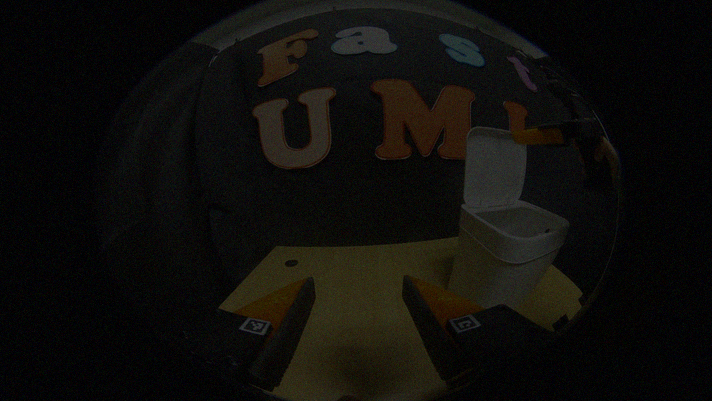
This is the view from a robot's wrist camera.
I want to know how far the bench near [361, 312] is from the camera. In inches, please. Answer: 15.4
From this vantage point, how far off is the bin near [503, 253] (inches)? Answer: 7.6
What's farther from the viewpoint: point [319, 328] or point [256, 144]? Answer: point [256, 144]
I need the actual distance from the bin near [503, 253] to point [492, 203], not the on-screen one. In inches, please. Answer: 7.8
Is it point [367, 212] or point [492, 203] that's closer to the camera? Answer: point [492, 203]
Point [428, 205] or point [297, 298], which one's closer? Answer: point [297, 298]
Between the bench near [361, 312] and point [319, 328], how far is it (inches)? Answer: 4.9
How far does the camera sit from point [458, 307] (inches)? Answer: 3.1
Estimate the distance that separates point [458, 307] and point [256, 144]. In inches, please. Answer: 27.5
